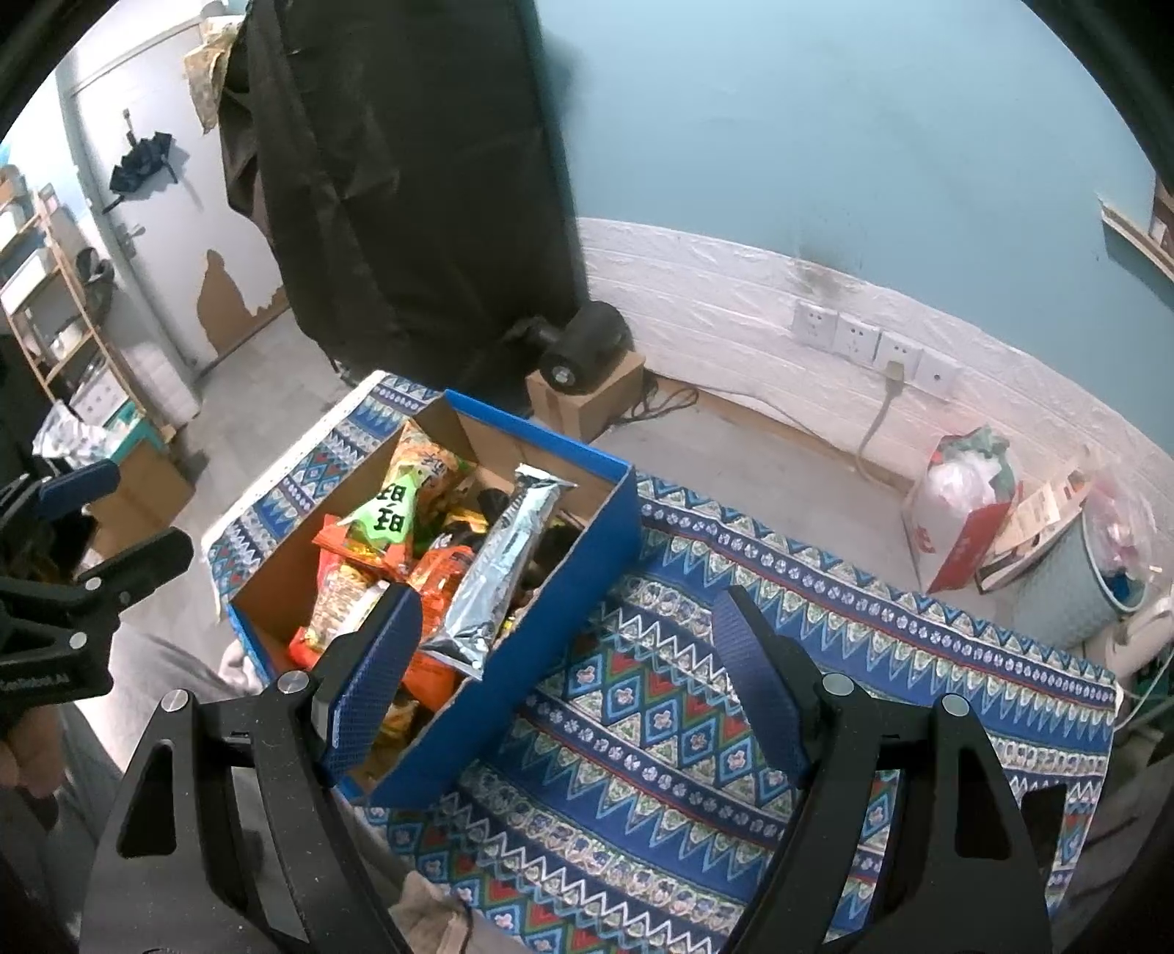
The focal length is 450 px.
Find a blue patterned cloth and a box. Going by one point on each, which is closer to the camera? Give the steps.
Blue patterned cloth: at (625, 816), depth: about 26.2 cm
Box: at (577, 415), depth: about 96.5 cm
Compare the depths: 26.2 < 96.5
Closer to the camera: blue patterned cloth
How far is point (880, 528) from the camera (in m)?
0.76
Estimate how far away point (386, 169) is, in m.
0.55
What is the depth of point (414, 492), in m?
0.35
